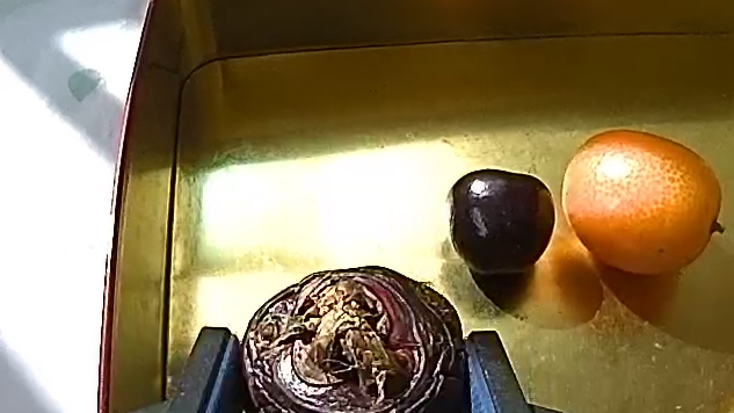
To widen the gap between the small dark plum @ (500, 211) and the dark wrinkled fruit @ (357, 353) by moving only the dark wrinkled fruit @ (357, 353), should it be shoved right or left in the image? Left.
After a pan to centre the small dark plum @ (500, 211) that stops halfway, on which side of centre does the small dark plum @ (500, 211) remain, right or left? Right.
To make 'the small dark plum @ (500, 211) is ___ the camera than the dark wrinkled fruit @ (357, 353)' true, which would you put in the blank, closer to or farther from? Farther from.
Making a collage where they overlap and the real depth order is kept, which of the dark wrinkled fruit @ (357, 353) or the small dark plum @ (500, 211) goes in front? The dark wrinkled fruit.
